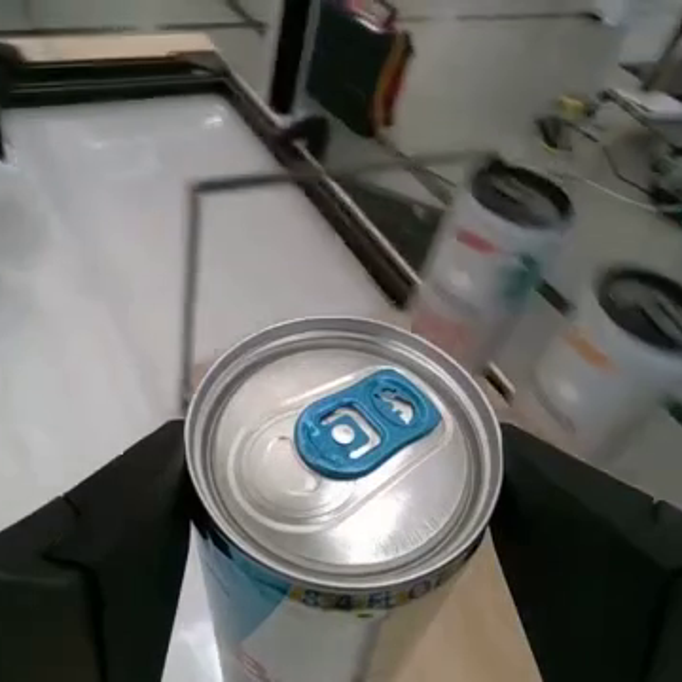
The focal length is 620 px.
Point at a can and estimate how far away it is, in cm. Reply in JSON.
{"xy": [343, 436], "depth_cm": 10.0}
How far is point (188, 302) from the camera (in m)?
0.520
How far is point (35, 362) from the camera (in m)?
0.449
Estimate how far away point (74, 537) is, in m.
0.064
